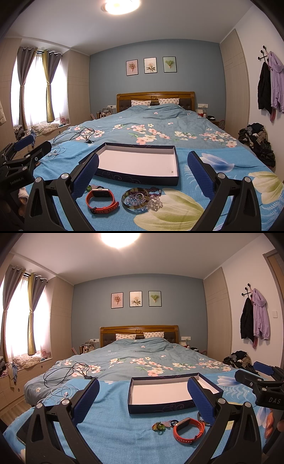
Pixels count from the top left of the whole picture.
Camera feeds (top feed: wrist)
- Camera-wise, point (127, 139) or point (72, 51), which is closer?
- Point (127, 139).
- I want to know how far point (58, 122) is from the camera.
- 207 cm.
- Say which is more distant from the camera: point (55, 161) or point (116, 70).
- Point (116, 70).
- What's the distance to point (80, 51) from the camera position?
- 215 cm.
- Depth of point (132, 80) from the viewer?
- 247 cm.
